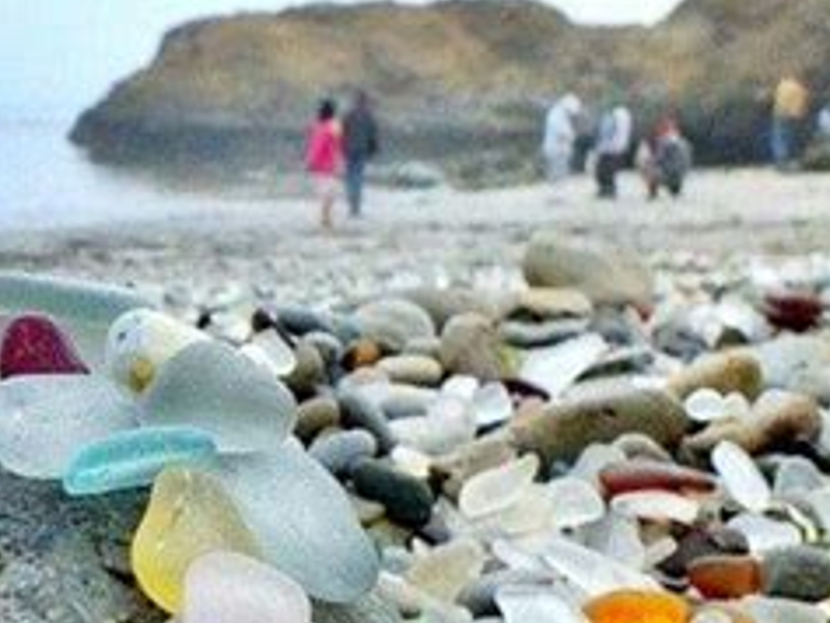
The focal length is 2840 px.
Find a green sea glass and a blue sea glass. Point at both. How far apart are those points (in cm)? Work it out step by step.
Green sea glass: pixel (218, 397), depth: about 40.6 cm
Blue sea glass: pixel (134, 460), depth: about 39.7 cm
Difference across the image: about 1.5 cm
Depth difference = 40.6 - 39.7 = 0.9 cm
Distance = sqrt(difference across the image^2 + depth difference^2) = sqrt(1.5^2 + 0.9^2) = 1.7 cm
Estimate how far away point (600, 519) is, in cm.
63.9
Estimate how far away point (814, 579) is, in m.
0.595
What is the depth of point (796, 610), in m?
0.583
